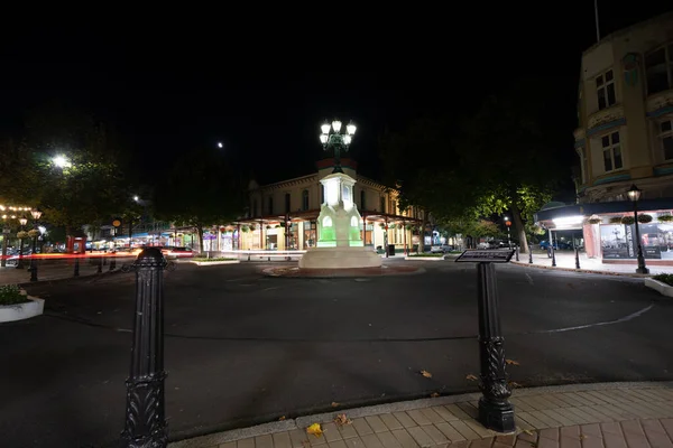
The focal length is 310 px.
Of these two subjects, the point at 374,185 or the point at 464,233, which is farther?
the point at 374,185

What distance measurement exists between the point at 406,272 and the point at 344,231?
4159 millimetres

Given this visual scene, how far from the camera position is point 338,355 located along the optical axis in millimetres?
4539

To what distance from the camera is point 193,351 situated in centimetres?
482

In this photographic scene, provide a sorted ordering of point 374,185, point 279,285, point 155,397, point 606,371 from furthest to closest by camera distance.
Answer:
point 374,185 → point 279,285 → point 606,371 → point 155,397

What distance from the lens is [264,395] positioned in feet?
11.0

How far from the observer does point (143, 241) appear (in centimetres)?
6875

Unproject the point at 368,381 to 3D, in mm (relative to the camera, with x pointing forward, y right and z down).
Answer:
(3680, 375, 1848)

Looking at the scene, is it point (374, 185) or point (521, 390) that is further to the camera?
point (374, 185)

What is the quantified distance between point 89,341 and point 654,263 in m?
25.2

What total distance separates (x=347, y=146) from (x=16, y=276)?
826 inches

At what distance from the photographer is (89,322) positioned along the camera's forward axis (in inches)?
267

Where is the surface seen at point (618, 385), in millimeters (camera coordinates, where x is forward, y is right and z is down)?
(3449, 3100, 1781)

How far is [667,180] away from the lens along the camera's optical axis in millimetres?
17188

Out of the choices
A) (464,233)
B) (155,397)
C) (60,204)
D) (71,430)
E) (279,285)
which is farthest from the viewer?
(464,233)

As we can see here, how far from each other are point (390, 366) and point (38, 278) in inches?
845

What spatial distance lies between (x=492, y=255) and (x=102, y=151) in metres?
29.3

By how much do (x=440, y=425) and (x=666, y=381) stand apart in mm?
3098

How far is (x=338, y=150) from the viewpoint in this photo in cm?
1725

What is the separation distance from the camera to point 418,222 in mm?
41406

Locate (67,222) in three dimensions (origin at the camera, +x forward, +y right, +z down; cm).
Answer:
(2616, -2239, -14)

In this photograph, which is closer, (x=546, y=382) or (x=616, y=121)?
(x=546, y=382)

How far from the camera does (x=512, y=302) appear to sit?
8.18 m
